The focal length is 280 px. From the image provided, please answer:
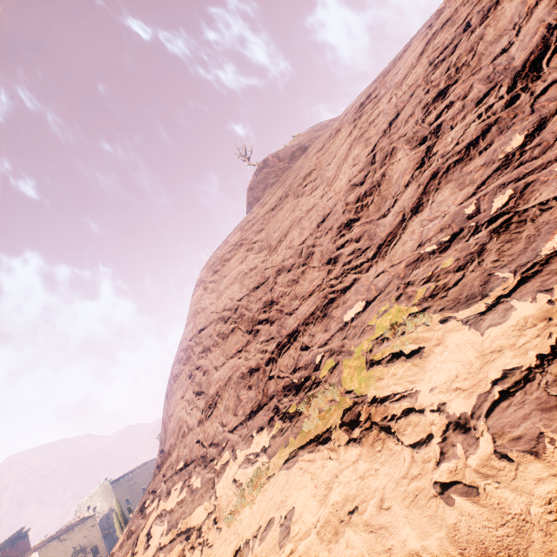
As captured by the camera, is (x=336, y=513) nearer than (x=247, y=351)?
Yes

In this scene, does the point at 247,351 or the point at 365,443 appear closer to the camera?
the point at 365,443

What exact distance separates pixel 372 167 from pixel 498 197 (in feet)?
13.2

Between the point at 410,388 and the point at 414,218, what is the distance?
10.3 feet

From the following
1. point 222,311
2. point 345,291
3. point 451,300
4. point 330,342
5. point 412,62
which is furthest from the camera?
point 222,311

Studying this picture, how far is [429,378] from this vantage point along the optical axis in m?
2.23

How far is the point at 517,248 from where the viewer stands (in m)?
2.45

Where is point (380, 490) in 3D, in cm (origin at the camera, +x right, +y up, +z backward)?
(67, -140, -183)

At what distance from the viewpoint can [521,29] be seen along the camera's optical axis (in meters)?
4.36

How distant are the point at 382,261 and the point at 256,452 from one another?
146 inches

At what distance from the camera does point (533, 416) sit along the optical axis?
1375 millimetres

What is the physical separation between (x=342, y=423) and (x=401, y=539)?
138 centimetres

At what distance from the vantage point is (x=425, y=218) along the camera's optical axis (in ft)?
14.1

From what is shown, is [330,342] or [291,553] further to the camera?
[330,342]

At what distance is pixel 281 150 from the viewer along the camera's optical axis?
1057 inches

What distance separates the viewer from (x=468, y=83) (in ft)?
16.2

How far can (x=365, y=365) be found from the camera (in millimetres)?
3311

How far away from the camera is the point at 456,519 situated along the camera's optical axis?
4.37 ft

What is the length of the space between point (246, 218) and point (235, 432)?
1146cm

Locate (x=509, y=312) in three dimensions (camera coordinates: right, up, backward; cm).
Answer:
(167, -24, -201)

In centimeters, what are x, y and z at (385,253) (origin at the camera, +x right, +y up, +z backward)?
(184, 43, -477)

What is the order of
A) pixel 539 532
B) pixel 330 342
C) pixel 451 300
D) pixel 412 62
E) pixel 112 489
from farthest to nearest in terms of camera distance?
1. pixel 112 489
2. pixel 412 62
3. pixel 330 342
4. pixel 451 300
5. pixel 539 532

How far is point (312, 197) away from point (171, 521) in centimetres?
881
